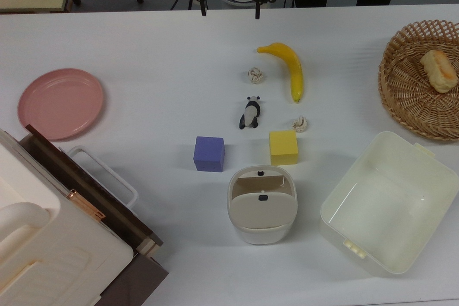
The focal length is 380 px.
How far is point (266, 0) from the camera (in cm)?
64.0
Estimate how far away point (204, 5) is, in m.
0.654
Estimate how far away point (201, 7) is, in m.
0.652
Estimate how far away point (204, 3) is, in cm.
65.3
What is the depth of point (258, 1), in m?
0.636
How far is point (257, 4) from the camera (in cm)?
64.6
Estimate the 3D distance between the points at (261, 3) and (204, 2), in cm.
9.8
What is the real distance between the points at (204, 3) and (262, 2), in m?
0.101
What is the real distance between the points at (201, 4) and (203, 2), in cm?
0.6
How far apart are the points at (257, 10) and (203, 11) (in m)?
0.092
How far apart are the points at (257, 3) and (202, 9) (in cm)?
9.6
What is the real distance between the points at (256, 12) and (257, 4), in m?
0.022
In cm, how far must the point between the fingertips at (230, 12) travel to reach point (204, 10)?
4.7
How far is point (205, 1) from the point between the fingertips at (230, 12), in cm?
4.7
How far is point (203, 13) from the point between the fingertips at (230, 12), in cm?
4.7
